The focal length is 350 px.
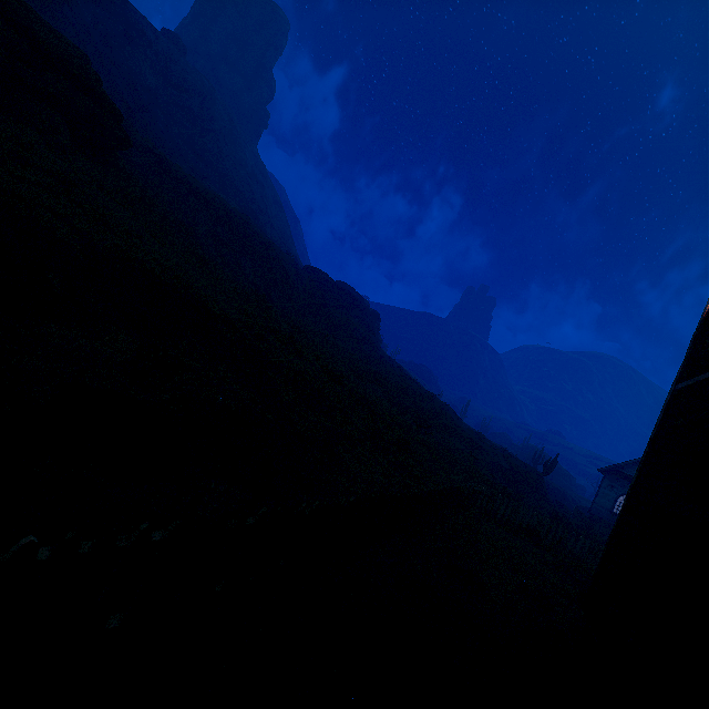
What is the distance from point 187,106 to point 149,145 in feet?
73.5

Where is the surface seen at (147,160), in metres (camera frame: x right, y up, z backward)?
(-14.07, 13.24, -24.14)

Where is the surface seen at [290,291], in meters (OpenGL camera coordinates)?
(-5.72, 5.63, -31.86)

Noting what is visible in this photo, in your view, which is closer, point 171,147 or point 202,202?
point 202,202

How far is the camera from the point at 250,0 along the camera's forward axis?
60125 millimetres

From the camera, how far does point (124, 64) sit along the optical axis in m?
32.6

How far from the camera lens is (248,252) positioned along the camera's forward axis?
29.0 meters

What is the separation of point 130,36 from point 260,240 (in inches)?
927

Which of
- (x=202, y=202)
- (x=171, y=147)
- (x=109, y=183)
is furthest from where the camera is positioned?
(x=171, y=147)

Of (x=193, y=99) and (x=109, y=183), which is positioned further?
(x=193, y=99)

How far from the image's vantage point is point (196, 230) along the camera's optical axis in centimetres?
2303

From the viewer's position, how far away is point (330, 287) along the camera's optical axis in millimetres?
44062

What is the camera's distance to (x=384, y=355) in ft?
146

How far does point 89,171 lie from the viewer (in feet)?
41.5

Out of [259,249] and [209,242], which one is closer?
[209,242]

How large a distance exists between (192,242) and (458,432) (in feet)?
77.8

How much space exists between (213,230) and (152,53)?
28003 mm

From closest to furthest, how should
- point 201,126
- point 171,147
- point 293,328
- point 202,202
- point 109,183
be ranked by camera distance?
point 109,183 → point 293,328 → point 202,202 → point 171,147 → point 201,126

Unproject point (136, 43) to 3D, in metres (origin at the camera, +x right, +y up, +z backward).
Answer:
(-21.30, 30.41, -34.69)

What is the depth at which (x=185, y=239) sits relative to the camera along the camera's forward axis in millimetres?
19766

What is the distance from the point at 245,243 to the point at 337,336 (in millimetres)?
11419

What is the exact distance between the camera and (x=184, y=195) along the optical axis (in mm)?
25062

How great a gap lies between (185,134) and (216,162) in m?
4.54
